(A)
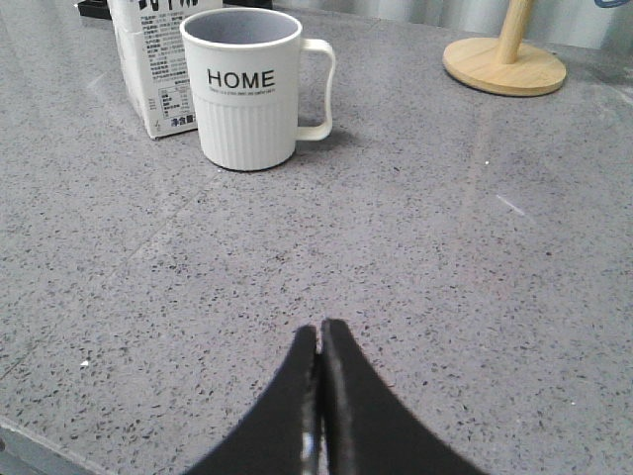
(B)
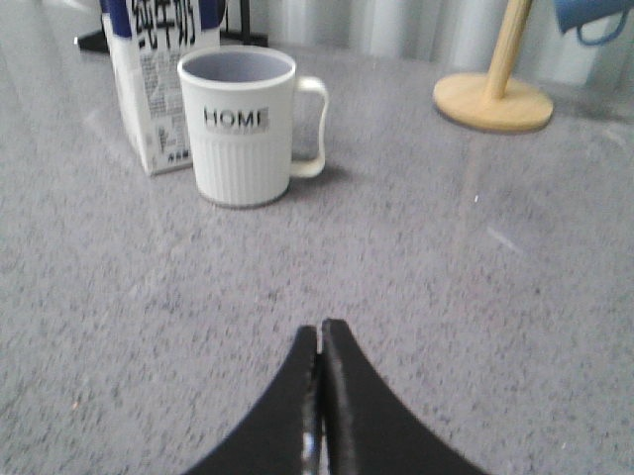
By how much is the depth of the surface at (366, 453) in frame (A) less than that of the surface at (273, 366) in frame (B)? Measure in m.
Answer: 0.183 metres
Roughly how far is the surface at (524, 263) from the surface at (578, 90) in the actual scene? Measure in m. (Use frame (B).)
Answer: ~0.370 metres
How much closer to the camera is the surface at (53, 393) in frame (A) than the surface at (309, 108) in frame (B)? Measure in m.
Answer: 0.296 metres
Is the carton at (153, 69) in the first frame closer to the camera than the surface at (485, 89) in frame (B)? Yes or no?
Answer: Yes
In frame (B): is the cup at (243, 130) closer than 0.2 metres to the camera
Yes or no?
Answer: No
